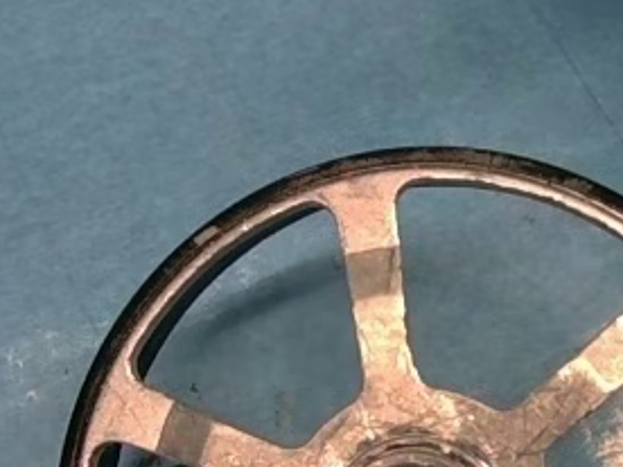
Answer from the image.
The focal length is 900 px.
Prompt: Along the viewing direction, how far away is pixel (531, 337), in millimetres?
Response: 130 millimetres

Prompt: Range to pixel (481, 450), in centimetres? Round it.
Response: 9 centimetres

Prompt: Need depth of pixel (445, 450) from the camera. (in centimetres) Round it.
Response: 9 centimetres

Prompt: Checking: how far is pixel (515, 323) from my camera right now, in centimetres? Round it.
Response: 13 centimetres

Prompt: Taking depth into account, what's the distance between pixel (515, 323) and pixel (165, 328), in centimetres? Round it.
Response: 6 centimetres

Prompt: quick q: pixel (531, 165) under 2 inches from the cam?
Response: nope

